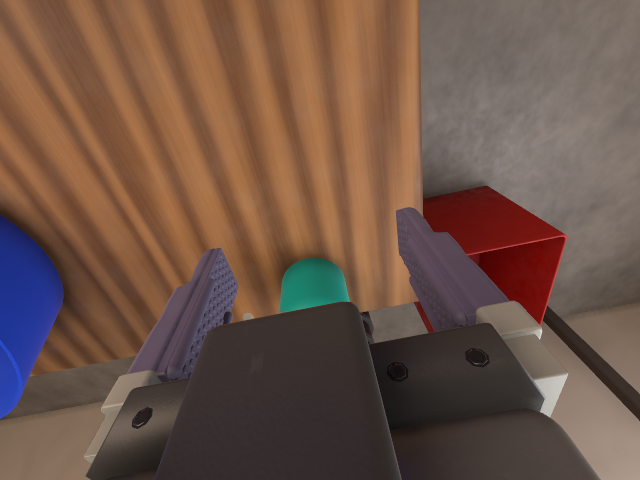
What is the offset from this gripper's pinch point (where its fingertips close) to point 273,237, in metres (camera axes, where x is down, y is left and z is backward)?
(-0.009, 0.063, -0.249)

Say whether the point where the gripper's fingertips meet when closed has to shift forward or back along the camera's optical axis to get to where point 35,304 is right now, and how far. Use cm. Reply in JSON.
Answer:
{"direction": "forward", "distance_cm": 19.2}

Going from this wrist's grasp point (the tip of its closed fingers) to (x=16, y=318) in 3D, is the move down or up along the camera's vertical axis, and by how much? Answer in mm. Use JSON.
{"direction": "down", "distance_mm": 83}

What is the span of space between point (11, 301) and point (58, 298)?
0.322 feet

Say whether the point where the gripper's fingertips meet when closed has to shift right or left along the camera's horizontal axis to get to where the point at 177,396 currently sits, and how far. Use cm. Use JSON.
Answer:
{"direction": "left", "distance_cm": 3.1}

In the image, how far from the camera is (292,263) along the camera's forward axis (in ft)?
1.421

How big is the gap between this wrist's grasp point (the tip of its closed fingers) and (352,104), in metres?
0.234

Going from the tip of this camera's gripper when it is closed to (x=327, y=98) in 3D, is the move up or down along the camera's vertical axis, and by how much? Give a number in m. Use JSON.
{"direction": "up", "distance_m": 0.165}

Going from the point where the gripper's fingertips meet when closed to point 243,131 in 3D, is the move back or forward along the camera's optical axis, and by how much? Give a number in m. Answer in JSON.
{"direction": "forward", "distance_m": 0.173}

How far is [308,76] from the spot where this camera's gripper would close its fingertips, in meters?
0.235

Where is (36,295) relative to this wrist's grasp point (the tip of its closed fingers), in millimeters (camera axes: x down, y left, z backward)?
(64, 351, -196)

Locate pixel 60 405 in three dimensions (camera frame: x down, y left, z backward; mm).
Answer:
(1142, 1791, -1952)

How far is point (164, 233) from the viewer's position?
0.393m

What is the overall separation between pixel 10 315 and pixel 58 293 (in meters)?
0.102

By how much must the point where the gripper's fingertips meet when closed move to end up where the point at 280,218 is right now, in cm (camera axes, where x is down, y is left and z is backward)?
(-3.5, 5.1, -23.4)

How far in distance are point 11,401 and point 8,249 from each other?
0.639 ft

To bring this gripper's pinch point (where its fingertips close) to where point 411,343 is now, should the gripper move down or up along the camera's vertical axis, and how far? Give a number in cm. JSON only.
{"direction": "down", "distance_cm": 2.0}

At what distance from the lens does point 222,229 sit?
1.298 feet

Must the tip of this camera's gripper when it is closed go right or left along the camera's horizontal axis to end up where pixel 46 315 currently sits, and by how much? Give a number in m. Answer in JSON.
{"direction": "left", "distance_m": 0.356}

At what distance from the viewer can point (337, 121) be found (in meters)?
0.331
